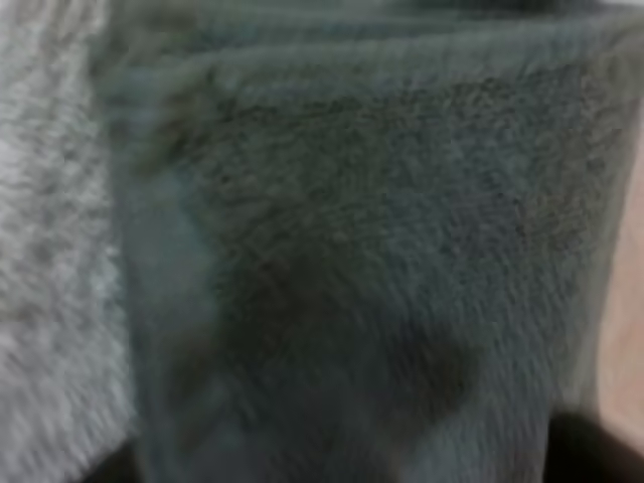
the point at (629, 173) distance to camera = 269 mm.
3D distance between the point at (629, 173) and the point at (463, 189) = 157 mm.
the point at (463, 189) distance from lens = 147 mm.
